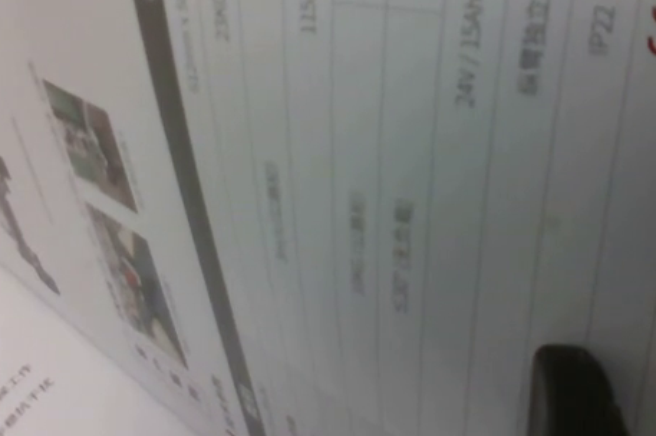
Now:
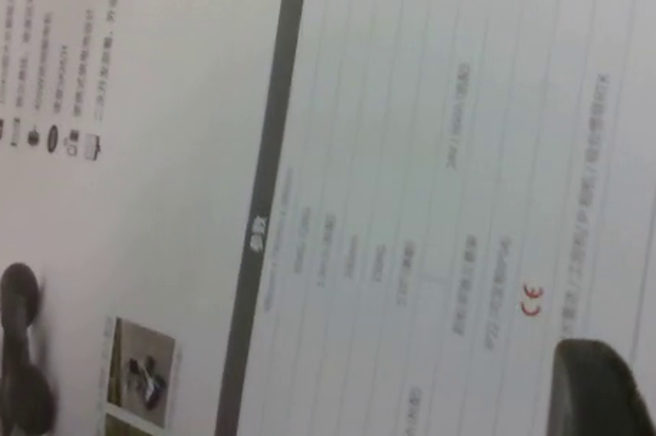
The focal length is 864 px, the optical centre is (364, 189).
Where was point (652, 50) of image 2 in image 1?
out of view
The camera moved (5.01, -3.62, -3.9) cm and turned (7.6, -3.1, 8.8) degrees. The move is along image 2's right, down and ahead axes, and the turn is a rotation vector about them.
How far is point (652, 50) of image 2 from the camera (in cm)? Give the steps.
In image 1: out of view, so can't triangulate
Estimated depth ≈ 18.3 cm
